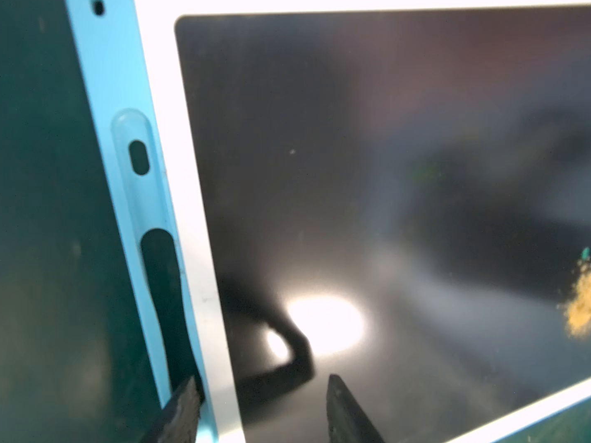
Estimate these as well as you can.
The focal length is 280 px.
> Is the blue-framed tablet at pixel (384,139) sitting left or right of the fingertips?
right
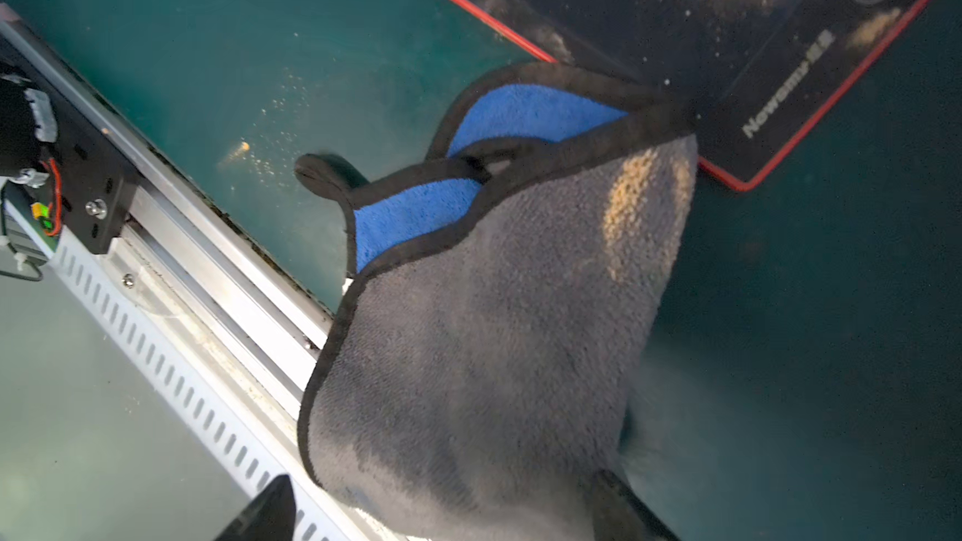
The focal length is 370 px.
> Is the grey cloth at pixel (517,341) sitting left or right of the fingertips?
right
